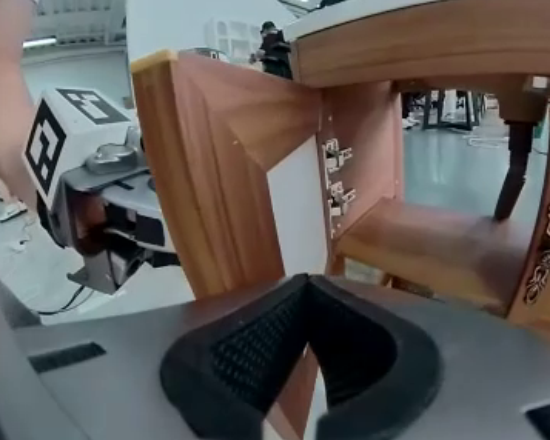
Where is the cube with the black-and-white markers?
It is on top of the other gripper-like device, to the left of the cabinet door.

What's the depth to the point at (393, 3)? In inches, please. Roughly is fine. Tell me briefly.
The depth is 6 inches.

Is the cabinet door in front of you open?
Yes, the cabinet door is open.

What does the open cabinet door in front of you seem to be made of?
Brown wood

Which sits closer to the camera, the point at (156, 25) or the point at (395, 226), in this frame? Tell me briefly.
the point at (395, 226)

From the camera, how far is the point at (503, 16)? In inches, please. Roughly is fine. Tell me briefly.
Maybe 4 inches.

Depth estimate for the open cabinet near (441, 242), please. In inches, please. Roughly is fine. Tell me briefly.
Maybe 14 inches.

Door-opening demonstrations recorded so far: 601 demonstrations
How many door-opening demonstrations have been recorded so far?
601 demonstrations

